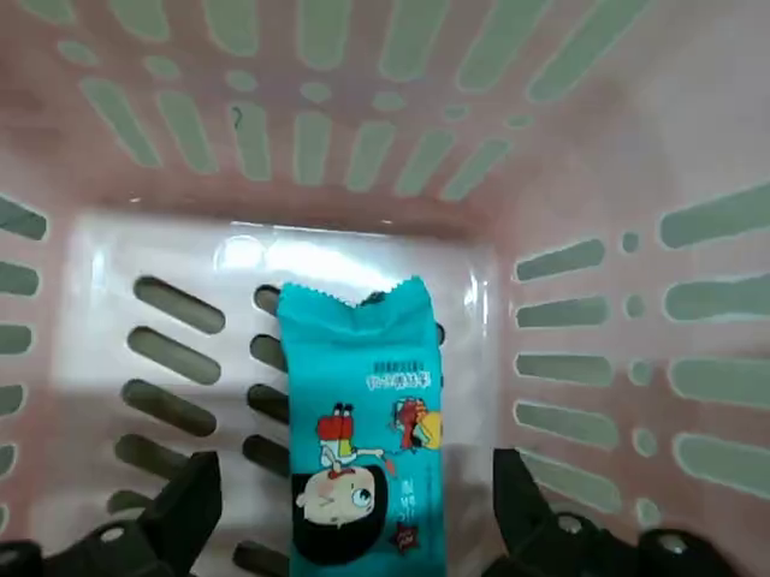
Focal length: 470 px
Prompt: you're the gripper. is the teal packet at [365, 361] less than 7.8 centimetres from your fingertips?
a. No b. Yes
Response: b

